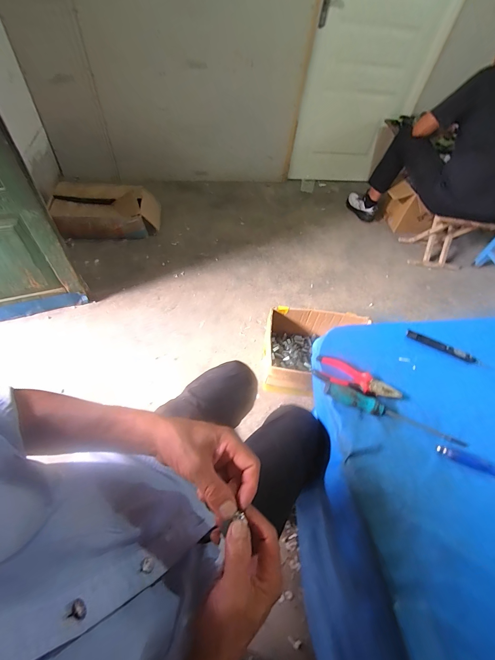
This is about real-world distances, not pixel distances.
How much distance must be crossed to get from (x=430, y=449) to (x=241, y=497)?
350 millimetres

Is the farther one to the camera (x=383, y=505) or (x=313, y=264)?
(x=313, y=264)

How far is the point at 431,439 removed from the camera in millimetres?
485

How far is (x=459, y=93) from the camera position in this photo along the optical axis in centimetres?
130.4

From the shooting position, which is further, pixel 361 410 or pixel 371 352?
pixel 371 352

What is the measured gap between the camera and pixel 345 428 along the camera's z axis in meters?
0.485

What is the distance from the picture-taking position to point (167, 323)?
1334 mm

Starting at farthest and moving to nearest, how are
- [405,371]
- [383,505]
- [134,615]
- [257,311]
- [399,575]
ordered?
[257,311], [405,371], [383,505], [399,575], [134,615]

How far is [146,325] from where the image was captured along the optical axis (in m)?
1.317

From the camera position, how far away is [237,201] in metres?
2.043

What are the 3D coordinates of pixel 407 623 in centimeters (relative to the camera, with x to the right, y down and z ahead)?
(19.5, 35.8, 34.9)

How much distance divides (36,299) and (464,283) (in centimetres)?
216.7

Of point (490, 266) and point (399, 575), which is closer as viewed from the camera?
point (399, 575)

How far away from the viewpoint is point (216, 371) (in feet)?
2.322

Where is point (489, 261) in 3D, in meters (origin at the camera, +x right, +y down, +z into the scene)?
(1.460, -0.412, 1.731)

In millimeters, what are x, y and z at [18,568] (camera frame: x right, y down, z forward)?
(-166, 173, 209)

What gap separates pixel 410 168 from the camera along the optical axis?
65.10 inches

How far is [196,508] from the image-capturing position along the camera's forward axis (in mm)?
403

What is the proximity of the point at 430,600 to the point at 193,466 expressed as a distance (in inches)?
14.25

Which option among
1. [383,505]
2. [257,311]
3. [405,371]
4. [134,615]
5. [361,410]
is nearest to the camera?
[134,615]

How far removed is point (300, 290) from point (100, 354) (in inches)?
40.25

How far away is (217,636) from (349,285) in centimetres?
155.8

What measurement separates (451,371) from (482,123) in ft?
4.732
